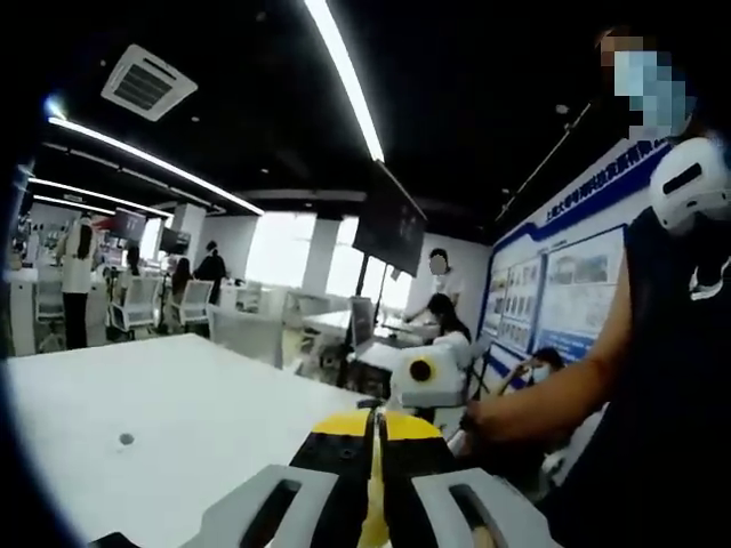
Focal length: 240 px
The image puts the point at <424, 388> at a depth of 0.22m.
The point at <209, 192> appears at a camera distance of 4.11m.
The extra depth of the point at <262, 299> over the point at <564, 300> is 2.77m.
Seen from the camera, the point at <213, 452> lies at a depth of 0.33m.
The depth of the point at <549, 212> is 2.07m.
